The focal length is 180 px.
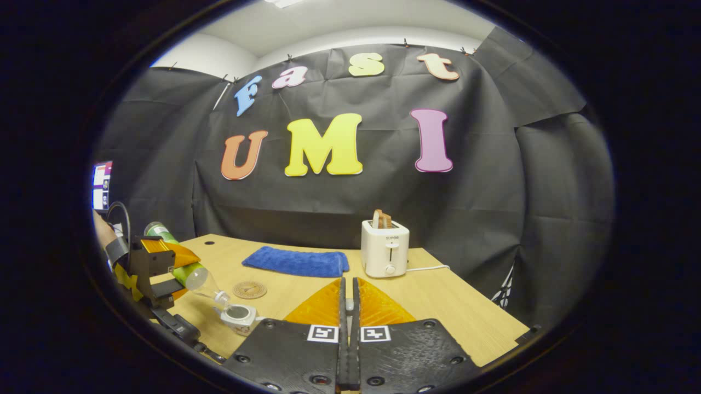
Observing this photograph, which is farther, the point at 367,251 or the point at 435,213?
the point at 435,213

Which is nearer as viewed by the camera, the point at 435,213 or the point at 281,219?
the point at 435,213

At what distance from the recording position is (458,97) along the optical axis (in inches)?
20.30

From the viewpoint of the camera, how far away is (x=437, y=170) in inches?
23.91

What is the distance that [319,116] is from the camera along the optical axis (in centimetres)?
69.7

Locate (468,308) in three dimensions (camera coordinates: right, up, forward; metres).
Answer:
(0.272, -0.242, 0.280)

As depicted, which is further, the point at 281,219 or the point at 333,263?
the point at 281,219

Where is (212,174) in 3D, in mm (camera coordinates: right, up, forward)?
(-777, 261, 808)

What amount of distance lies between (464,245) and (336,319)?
0.727 meters

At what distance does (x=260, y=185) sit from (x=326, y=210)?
35.9 cm

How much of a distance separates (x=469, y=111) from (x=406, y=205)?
56.3 cm

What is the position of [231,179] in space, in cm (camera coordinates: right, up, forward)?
(-61.1, 20.6, 79.8)

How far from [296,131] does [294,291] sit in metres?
0.738

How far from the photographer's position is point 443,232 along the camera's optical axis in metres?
0.649

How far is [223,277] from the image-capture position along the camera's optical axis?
414 mm

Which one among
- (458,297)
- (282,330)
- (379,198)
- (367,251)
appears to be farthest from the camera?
(379,198)

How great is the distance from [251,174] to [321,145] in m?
0.383

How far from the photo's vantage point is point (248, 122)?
2.501 feet

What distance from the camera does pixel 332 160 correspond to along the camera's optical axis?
70.9cm

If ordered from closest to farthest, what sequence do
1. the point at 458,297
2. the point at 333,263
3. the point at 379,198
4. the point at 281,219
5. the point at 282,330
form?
the point at 282,330
the point at 458,297
the point at 333,263
the point at 379,198
the point at 281,219

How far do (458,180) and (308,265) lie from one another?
0.657 meters

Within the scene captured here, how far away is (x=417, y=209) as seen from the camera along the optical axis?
26.45 inches

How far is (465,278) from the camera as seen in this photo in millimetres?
612
